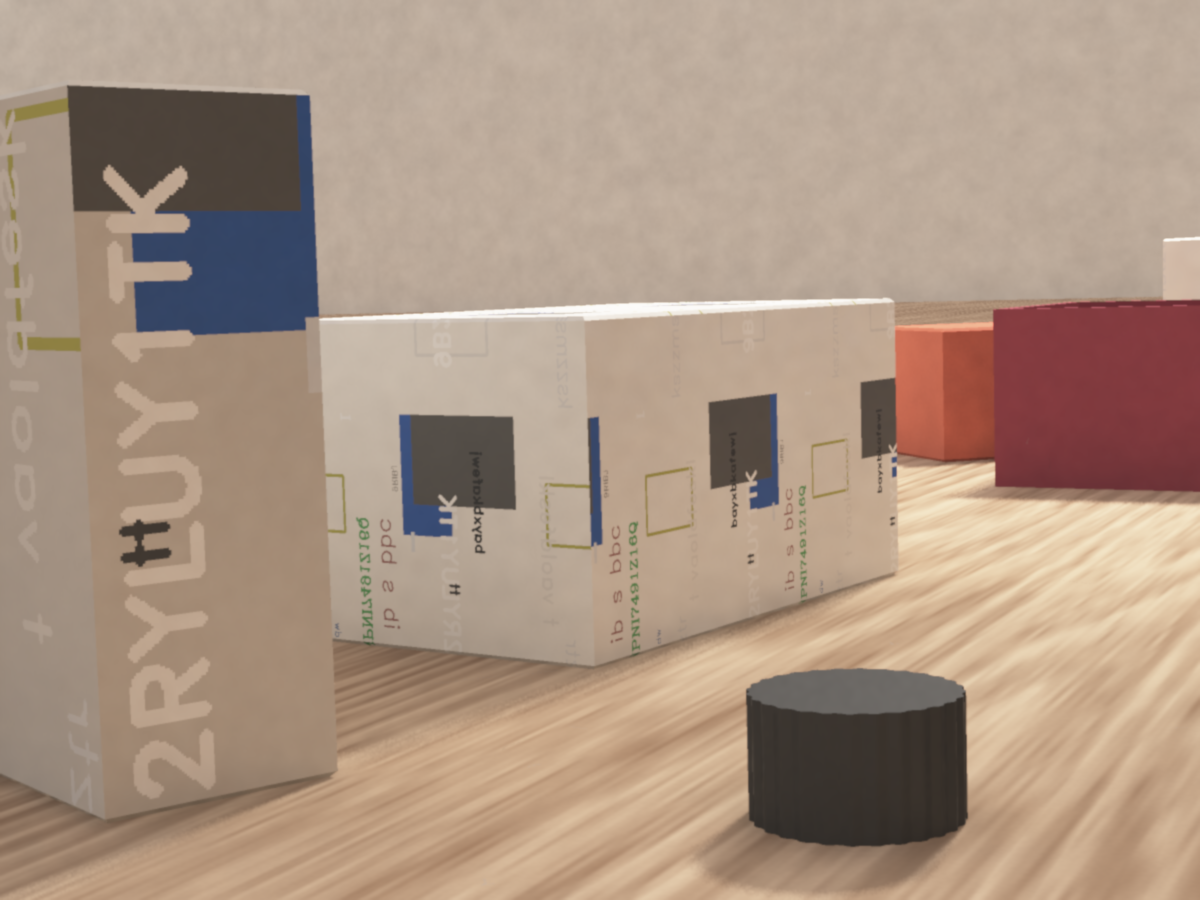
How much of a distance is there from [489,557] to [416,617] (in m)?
0.02

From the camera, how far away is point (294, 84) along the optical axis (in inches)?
187.34

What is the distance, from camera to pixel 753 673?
0.35 m

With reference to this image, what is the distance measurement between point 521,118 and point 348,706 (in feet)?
13.94

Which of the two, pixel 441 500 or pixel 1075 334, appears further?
pixel 1075 334

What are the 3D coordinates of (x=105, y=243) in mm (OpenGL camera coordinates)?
(-64, 27, -256)

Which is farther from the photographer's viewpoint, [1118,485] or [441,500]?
[1118,485]

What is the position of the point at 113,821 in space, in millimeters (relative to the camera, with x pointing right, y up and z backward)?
(-64, -49, -261)

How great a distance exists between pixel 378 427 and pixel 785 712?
15.3 centimetres

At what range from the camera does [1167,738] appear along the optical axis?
11.43 inches

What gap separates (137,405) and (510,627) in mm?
119

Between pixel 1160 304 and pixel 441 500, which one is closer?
pixel 441 500

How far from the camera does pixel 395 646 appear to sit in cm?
37.9

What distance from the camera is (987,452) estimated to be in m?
0.71

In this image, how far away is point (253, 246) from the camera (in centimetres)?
26.9

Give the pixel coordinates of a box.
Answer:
(603, 472)

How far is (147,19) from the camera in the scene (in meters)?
4.93

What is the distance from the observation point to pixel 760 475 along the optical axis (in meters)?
0.40
